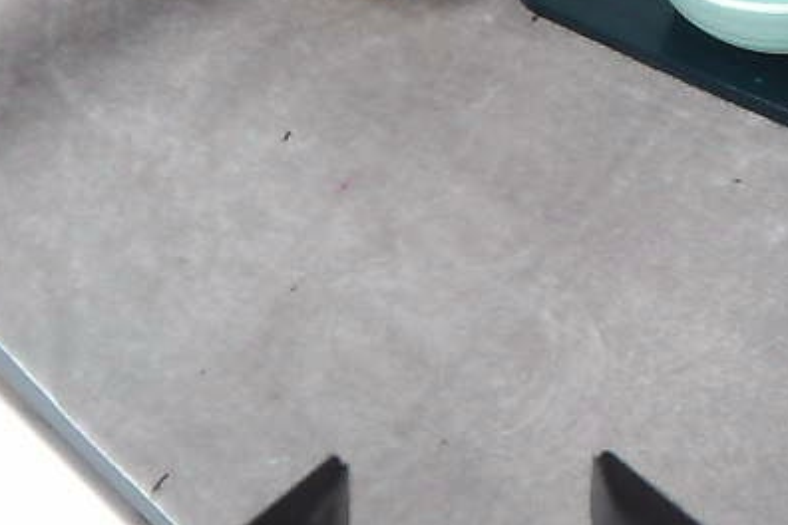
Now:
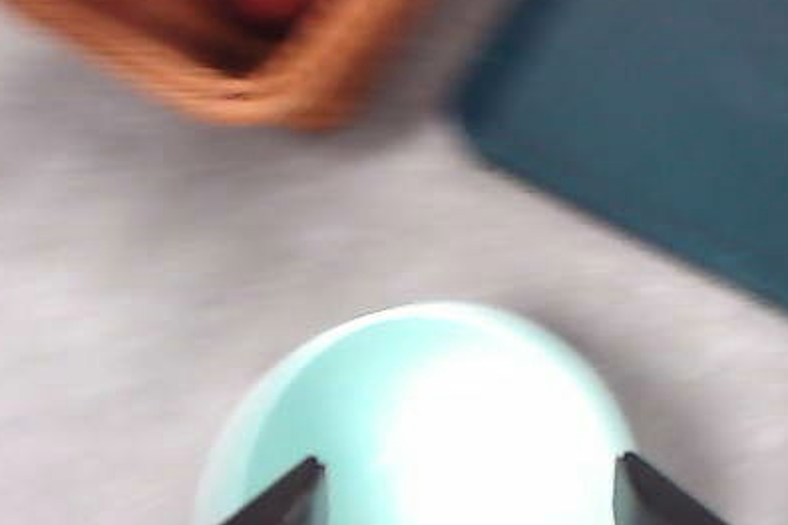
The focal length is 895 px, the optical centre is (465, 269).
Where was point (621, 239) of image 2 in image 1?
[656, 73]
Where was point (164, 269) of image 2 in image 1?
[260, 106]
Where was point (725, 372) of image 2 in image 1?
[738, 180]
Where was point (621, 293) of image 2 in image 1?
[653, 117]
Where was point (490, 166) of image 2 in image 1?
[544, 15]
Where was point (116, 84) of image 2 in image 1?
out of view
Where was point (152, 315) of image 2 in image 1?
[249, 143]
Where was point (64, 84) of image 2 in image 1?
out of view
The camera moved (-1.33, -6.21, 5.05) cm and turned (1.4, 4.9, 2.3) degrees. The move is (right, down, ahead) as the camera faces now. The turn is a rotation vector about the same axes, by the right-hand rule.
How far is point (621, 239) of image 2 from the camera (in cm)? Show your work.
Same point in image 1: (656, 73)
Lens distortion: small
With the camera's turn undone = (656, 73) rotated by (-1.4, -4.9, -2.3) degrees = (569, 93)
Parallax in y = 93 - 239 = -146 px
Pixels from centre = 93 - 269 = -176 px
Depth = (focal length × move down - pixels from centre × move ahead) / parallax = (895 × (-6.21) - (-176) × 5.05) / (-146) = (-5557.95 - (-888.8)) / (-146) = -4669.15 / (-146) = 32.0 cm
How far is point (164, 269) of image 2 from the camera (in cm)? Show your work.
Same point in image 1: (260, 106)
Lens distortion: small
With the camera's turn undone = (260, 106) rotated by (-1.4, -4.9, -2.3) degrees = (173, 135)
Parallax in y = 135 - 269 = -134 px
Pixels from centre = 135 - 269 = -134 px
Depth = (focal length × move down - pixels from centre × move ahead) / parallax = (895 × (-6.21) - (-134) × 5.05) / (-134) = (-5557.95 - (-676.7)) / (-134) = -4881.25 / (-134) = 36.4 cm
